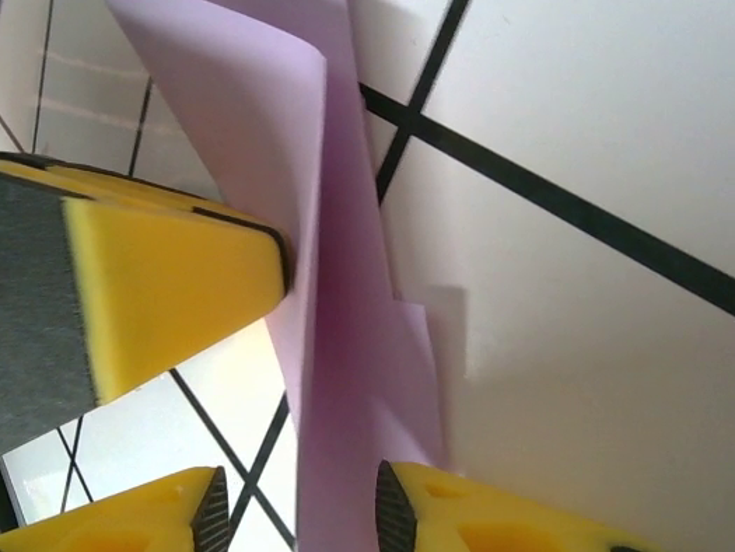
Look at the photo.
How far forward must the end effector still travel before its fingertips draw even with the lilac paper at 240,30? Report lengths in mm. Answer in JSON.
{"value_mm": 75}
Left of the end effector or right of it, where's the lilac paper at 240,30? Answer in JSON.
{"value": "left"}
